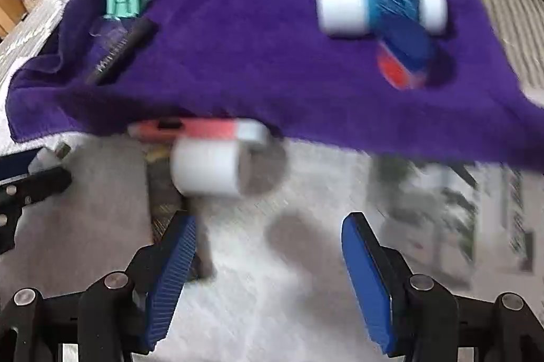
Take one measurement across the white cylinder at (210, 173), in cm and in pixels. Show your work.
Actual span: about 2.7 cm
Edges: (210, 195), (211, 139)
Span in the image = sqrt((211 - 210)^2 + (195 - 139)^2) = 56 px
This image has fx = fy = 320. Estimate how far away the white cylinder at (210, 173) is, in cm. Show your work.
Depth = focal length * actual span / span in the image = 320 * 2.7 / 56 = 15.4 cm
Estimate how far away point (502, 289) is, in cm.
11.2
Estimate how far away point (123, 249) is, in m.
0.161
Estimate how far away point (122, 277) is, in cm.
7.4
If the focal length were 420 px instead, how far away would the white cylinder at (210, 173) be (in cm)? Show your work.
Depth = focal length * actual span / span in the image = 420 * 2.7 / 56 = 20.2 cm
